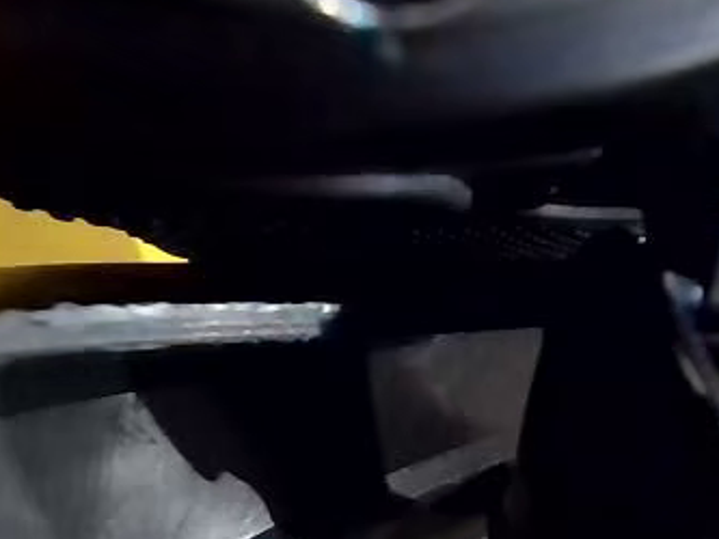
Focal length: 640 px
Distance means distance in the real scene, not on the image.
From the spot at pixel (7, 516) to the spot at pixel (46, 283) it is 34 mm.
From the spot at pixel (704, 61) to the spot at pixel (212, 328) it is 51 mm.
From the spot at pixel (238, 11) to the spot at pixel (355, 537) it is 81 mm.
The estimated depth of the spot at pixel (355, 537) from the camera is 101 mm.
Measured from the camera, the spot at pixel (7, 516) is 79 mm away.
The range from the camera to the spot at pixel (329, 309) is 76 mm.
The spot at pixel (46, 283) has a depth from the camera of 66 mm.
Comparing the spot at pixel (704, 61) with the spot at pixel (212, 328), the object at greater depth is the spot at pixel (212, 328).
